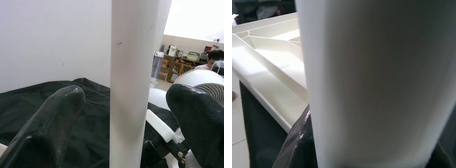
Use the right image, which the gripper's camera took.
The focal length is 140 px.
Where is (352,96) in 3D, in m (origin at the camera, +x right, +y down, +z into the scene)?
(0.003, 0.005, 0.050)

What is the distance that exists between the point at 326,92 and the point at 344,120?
0.044 ft

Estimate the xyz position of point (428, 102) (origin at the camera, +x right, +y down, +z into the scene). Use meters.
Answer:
(0.032, 0.007, 0.052)

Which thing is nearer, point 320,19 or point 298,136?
point 320,19

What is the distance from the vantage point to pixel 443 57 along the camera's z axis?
4.4 cm

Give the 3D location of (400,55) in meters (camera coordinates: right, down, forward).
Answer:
(0.017, -0.008, 0.043)

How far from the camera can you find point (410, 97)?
0.161 ft

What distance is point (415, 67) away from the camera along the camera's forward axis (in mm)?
44

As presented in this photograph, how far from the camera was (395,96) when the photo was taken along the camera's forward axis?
0.159ft

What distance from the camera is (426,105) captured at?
0.172 ft

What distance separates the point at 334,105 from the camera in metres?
0.052

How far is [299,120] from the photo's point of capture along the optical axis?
0.068 meters

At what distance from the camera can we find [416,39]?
4.1 centimetres

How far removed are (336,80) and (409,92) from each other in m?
0.025

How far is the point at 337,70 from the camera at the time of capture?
4.6 centimetres

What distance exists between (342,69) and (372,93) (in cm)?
1.3

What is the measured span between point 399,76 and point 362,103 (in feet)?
0.051
